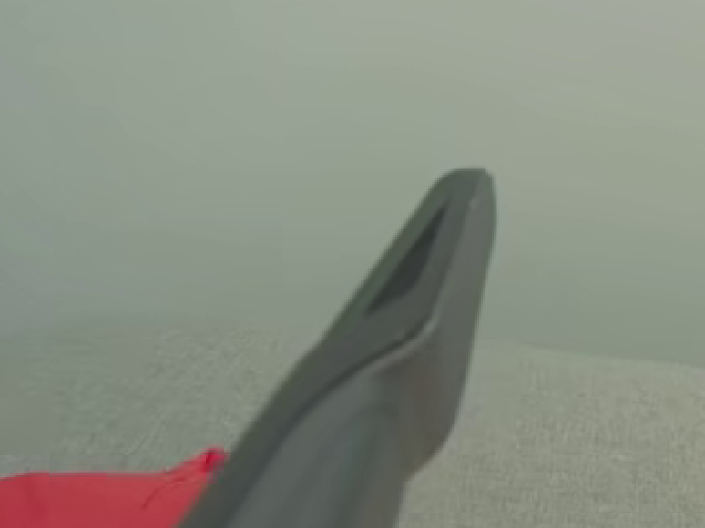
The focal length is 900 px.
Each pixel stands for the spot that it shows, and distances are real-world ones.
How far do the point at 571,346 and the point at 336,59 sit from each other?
305 millimetres

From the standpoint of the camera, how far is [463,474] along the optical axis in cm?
37.1

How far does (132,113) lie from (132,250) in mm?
126

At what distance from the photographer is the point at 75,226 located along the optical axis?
2.726 feet

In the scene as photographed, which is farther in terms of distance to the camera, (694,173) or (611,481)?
(694,173)

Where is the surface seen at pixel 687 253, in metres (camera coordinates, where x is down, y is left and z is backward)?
(-0.004, -0.260, -0.675)

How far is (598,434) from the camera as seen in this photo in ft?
1.268

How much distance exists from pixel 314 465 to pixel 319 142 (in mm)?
652

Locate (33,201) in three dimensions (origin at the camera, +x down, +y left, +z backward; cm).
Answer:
(-5.5, 25.1, -82.9)

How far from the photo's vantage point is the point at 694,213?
2.146 ft

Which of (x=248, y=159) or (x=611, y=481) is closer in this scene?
(x=611, y=481)

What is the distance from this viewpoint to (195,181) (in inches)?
30.41

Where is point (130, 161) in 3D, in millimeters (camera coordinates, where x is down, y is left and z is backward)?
(-84, 169, -779)

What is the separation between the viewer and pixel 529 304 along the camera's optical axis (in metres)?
0.743

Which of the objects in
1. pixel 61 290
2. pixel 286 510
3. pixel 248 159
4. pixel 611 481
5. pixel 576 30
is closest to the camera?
pixel 286 510

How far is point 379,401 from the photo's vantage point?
8.2 centimetres

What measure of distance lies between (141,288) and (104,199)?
8.6cm

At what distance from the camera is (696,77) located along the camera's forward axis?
0.597 meters

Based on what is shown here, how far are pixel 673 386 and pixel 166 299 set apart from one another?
1.712 feet

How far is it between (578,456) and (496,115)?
34.6cm

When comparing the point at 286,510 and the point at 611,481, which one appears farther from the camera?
the point at 611,481

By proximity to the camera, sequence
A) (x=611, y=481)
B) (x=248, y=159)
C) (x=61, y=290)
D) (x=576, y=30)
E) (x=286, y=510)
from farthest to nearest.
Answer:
(x=61, y=290), (x=248, y=159), (x=576, y=30), (x=611, y=481), (x=286, y=510)

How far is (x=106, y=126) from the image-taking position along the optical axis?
0.769m
